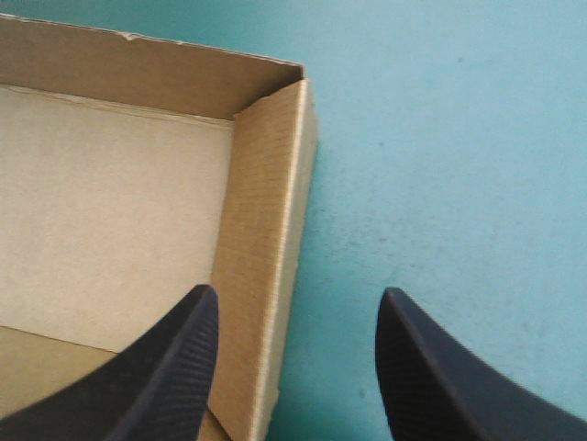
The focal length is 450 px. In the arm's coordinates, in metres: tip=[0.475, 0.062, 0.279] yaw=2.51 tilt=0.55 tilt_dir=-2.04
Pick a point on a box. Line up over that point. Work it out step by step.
Box: pixel (158, 156)
Going straight down, the gripper lands at: (320, 297)
Gap right in the picture ~ -0.121 m
Gap up in the picture ~ 0.101 m
Picture right, in the arm's axes = (cos(yaw), sin(yaw)) = (cos(2.51), sin(2.51)) = (-0.807, 0.590)
Picture up, in the arm's axes = (-sin(yaw), cos(yaw)) = (-0.590, -0.807)
Move = gap right * picture right + gap up * picture up = -0.121 * (-0.807, 0.590) + 0.101 * (-0.590, -0.807) = (0.038, -0.153) m
Goal = tip + move = (0.475, 0.062) + (0.038, -0.153) = (0.513, -0.091) m
Length of the move = sqrt(0.038**2 + (-0.153)**2) = 0.158 m
Lined up already (within 0.02 m)? 0.158 >= 0.02, so no
